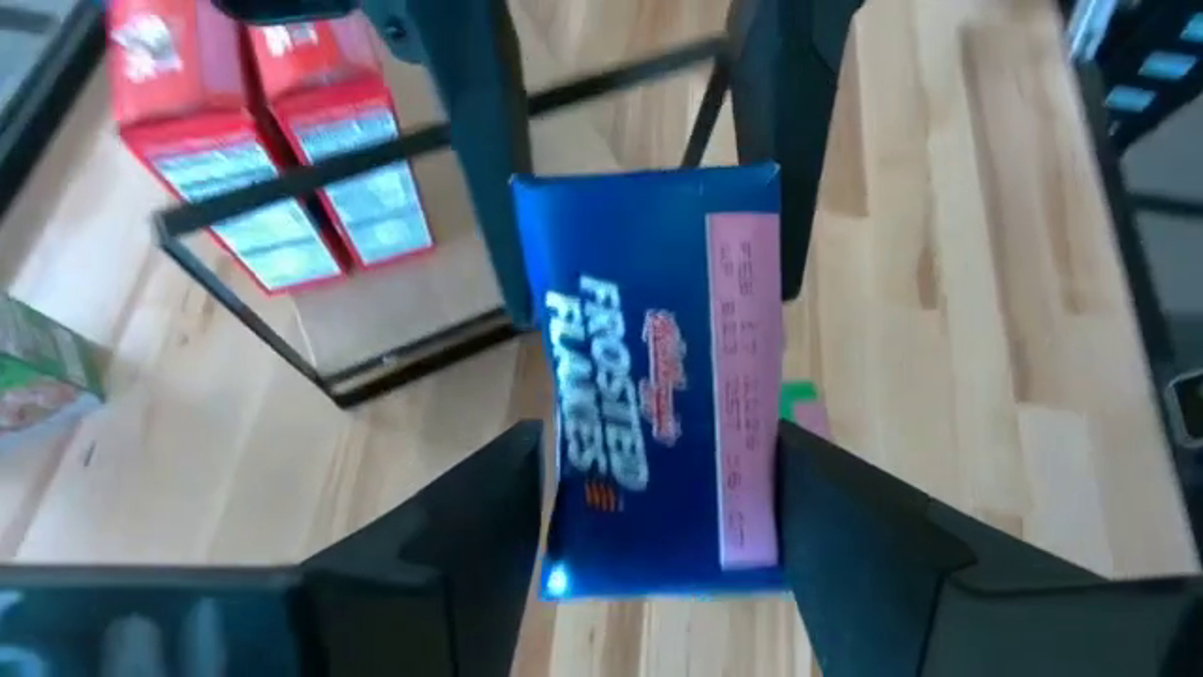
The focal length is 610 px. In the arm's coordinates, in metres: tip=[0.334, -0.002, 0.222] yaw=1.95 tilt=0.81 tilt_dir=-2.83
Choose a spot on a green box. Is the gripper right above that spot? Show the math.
Green box: at (47, 358)
Going straight down, the gripper lands at: (661, 450)
Gap right in the picture ≈ -0.264 m
Gap up in the picture ≈ 0.090 m
Picture right, in the arm's axes = (cos(yaw), sin(yaw)) = (cos(1.95), sin(1.95)) = (-0.370, 0.929)
Picture up, in the arm's axes = (-sin(yaw), cos(yaw)) = (-0.929, -0.370)
Move = gap right · picture right + gap up · picture up = -0.264 · (-0.370, 0.929) + 0.090 · (-0.929, -0.370) = (0.014, -0.279) m
Goal = tip + move = (0.334, -0.002) + (0.014, -0.279) = (0.348, -0.281) m
Length of the move = √(0.014² + (-0.279)²) = 0.279 m
Lined up (within 0.02 m)? 0.279 ≥ 0.02, so no
